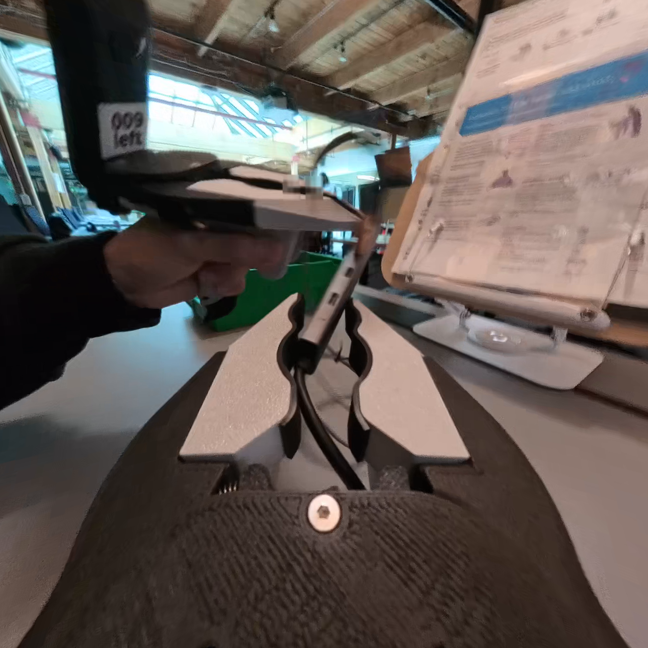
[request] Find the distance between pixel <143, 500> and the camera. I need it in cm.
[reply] 5.5 cm.
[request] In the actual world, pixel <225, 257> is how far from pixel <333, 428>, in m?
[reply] 0.179 m.
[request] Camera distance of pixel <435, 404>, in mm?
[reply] 75 mm.
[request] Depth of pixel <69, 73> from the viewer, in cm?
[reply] 13.7 cm.
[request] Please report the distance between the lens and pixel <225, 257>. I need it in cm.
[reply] 18.0 cm.
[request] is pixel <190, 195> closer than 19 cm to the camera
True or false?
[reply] True.
